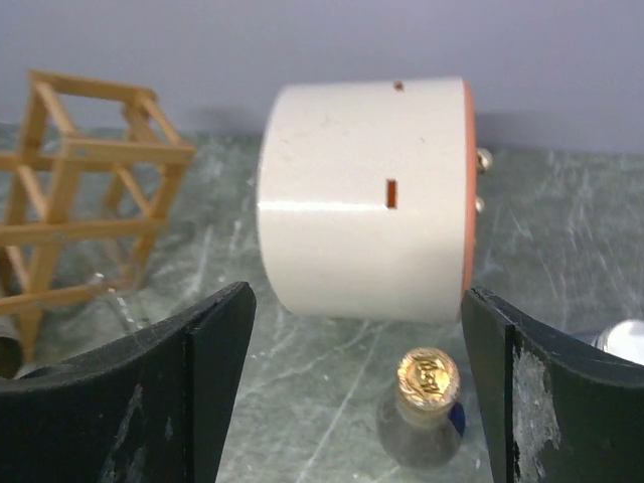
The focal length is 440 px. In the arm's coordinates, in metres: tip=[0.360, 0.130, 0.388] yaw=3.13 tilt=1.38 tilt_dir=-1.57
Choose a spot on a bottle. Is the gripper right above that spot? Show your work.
Bottle: pixel (421, 423)
Going straight down, the gripper lands at: (394, 425)
Error right in the image ≈ 0.021 m
Error up in the image ≈ -0.032 m
Image right, in the arm's axes = (cos(yaw), sin(yaw)) = (cos(3.13), sin(3.13)) = (-1.000, 0.012)
Image up, in the arm's axes = (-sin(yaw), cos(yaw)) = (-0.012, -1.000)
Move = error right × image right + error up × image up = 0.021 × (-1.000, 0.012) + (-0.032) × (-0.012, -1.000) = (-0.021, 0.032) m
New position = tip + move = (0.360, 0.130) + (-0.021, 0.032) = (0.339, 0.162) m
Distance to move = √((-0.021)² + 0.032²) = 0.038 m
Lined up (within 0.02 m)? 0.038 ≥ 0.02, so no
